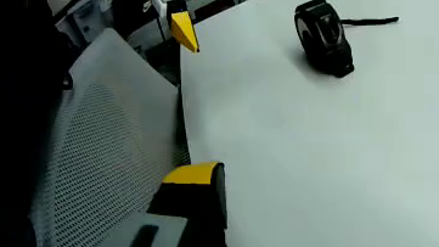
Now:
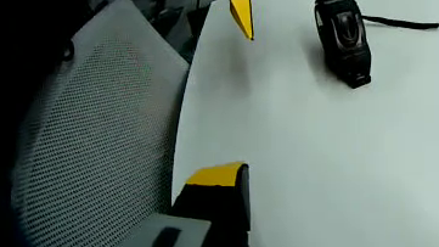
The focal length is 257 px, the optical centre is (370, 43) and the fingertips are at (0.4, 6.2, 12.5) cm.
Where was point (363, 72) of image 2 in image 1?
[348, 62]
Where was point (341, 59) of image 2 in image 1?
[325, 54]
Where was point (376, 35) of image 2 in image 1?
[348, 33]
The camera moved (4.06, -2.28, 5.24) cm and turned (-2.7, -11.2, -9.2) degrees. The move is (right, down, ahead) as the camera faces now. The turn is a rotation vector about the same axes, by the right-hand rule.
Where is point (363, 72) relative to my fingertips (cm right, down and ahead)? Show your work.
In image 1: (348, 62)
Lens distortion: small
Without the rotation = (348, 62) rotated by (2.7, 11.2, 9.2) degrees = (396, 50)
Disparity in x = 396 - 363 = 33 px
Pixels from centre = 396 - 370 = 26 px
Depth = (focal length * move right - pixels from centre * move ahead) / disparity = (257 * 4.06 - 26 * 5.24) / 33 = (1043.42 - 136.24) / 33 = 907.18 / 33 = 27.5 cm
Right of the camera = (x - centre x) * depth / focal length = (363 - 370) * 27.5 / 257 = -0.7 cm
Down from the camera = (y - centre y) * depth / focal length = (72 - 43) * 27.5 / 257 = 3.1 cm
From the fingertips = (right, down, depth) - fingertips = (-0.7, 3.1, 27.5) - (0.4, 6.2, 12.5) = (-1.1, -3.1, 15.0) cm
Between the fingers? no
